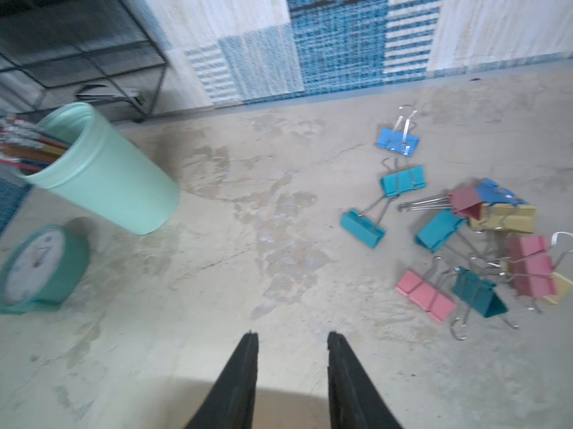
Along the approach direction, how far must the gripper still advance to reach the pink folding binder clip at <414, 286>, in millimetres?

Looks like 133 mm.

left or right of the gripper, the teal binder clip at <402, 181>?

It's right for the teal binder clip at <402, 181>.

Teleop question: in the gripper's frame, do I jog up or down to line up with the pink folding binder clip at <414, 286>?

The gripper should go down.

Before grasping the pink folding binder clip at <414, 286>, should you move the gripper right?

Yes

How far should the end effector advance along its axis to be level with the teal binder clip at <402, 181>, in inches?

It's 9.2 in.

